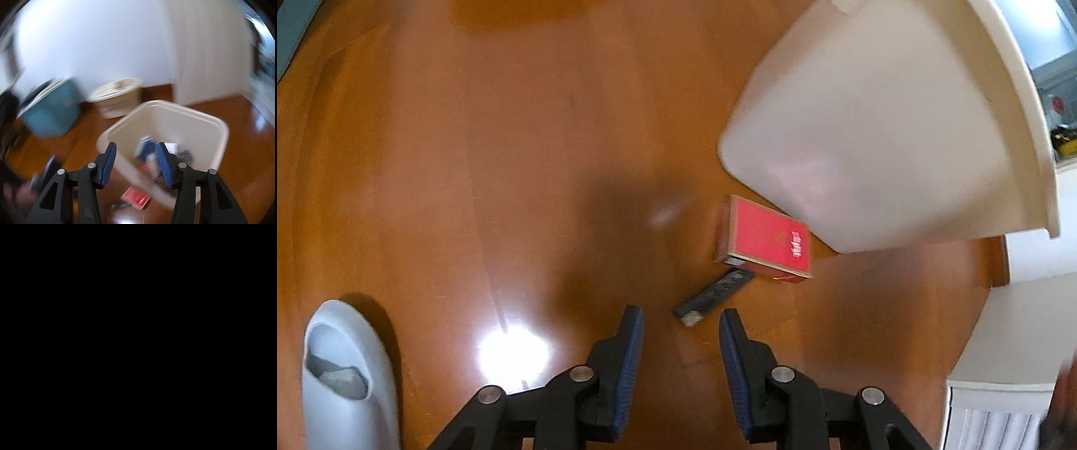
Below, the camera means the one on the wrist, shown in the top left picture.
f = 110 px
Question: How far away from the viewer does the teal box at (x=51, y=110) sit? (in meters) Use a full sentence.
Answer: Relative to the camera, the teal box at (x=51, y=110) sits at a depth of 0.597 meters.

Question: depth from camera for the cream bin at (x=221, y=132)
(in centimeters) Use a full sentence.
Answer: The cream bin at (x=221, y=132) is at a depth of 16.7 centimeters.

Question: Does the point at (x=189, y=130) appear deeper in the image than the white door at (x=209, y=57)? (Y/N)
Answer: N

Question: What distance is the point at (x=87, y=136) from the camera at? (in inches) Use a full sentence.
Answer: In camera coordinates, the point at (x=87, y=136) has a depth of 26.3 inches.

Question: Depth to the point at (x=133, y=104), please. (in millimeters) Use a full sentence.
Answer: The point at (x=133, y=104) has a depth from the camera of 733 millimeters.

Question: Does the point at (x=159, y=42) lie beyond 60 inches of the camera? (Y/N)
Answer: N

